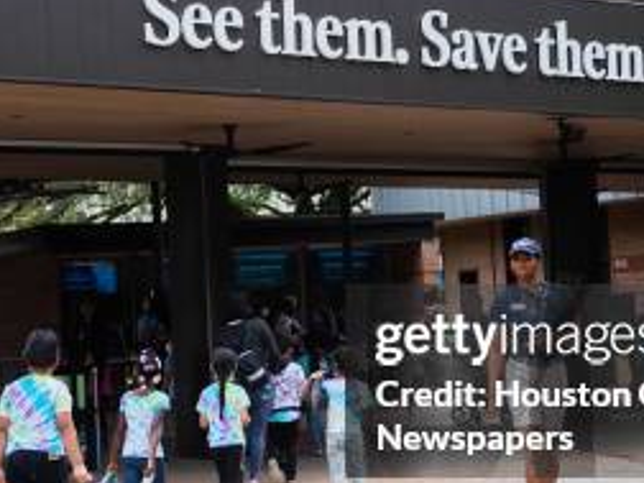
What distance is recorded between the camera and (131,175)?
25.4 metres

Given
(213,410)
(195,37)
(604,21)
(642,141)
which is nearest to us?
(213,410)

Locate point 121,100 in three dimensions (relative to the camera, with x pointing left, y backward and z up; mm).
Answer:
(1925, -16934, 1350)

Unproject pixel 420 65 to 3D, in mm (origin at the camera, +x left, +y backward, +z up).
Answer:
(-997, -18106, 1794)

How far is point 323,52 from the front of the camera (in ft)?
56.3

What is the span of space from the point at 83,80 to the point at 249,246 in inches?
437

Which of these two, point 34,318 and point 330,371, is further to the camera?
point 34,318

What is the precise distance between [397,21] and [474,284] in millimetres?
21887

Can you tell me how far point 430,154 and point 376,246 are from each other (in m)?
2.14

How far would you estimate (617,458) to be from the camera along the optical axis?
19.5 meters

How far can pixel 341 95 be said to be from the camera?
17385mm

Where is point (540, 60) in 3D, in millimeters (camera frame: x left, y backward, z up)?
(-2344, -19241, 1953)

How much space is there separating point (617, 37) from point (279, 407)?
20.3 ft

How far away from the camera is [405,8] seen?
18.0 meters

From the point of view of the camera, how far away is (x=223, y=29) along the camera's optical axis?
16300 mm

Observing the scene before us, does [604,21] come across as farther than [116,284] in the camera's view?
No

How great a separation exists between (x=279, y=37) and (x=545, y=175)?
8.87 meters

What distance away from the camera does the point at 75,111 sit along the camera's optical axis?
17.9m

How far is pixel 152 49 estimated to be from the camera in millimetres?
15732

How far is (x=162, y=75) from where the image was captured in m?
15.8

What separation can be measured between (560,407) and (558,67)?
26.0ft

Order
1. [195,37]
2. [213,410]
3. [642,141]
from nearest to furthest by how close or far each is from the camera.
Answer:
[213,410] < [195,37] < [642,141]

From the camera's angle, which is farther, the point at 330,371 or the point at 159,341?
the point at 159,341
